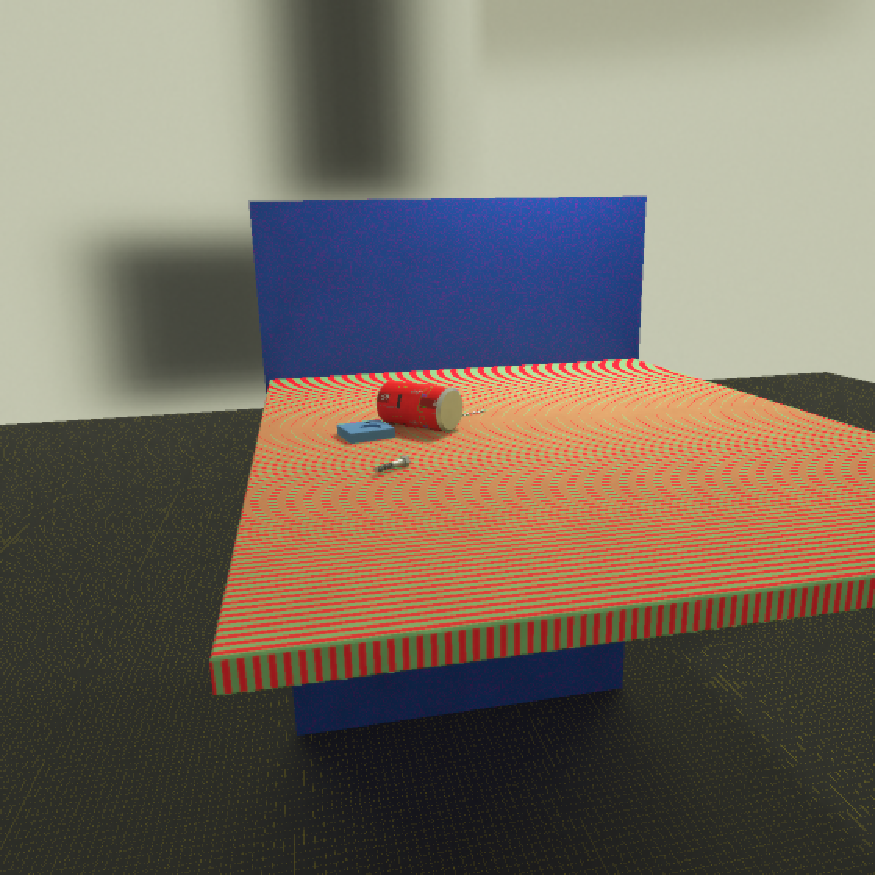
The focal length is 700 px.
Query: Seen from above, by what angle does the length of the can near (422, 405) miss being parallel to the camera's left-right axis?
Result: 36 deg
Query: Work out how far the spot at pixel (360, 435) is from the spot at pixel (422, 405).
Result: 101 mm
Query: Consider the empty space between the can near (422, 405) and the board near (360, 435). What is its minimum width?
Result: 11 mm
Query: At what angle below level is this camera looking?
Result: 15 deg
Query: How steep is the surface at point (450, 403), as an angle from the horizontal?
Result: 89 deg
